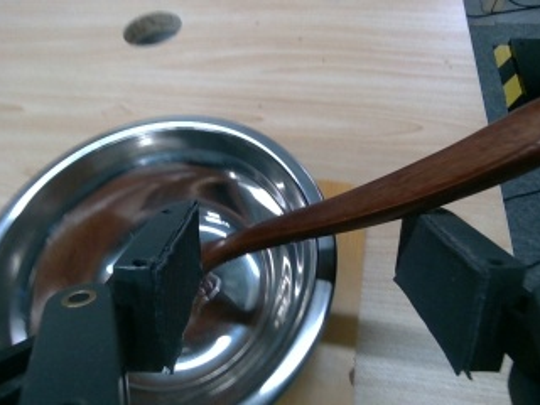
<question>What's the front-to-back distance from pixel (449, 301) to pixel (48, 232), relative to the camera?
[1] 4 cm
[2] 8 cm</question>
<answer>[2] 8 cm</answer>
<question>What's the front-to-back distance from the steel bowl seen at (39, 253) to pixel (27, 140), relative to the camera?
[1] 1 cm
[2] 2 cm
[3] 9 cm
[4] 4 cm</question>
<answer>[3] 9 cm</answer>
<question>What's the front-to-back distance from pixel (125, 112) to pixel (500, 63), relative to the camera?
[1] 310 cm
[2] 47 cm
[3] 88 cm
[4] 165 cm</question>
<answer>[3] 88 cm</answer>
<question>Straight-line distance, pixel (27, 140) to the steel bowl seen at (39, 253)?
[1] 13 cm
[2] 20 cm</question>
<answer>[1] 13 cm</answer>
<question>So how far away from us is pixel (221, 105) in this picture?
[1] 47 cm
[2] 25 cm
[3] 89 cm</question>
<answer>[2] 25 cm</answer>
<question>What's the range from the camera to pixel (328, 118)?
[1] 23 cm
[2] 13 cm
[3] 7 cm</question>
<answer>[1] 23 cm</answer>
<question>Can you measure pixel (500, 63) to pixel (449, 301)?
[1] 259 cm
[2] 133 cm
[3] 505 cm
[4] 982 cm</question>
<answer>[2] 133 cm</answer>
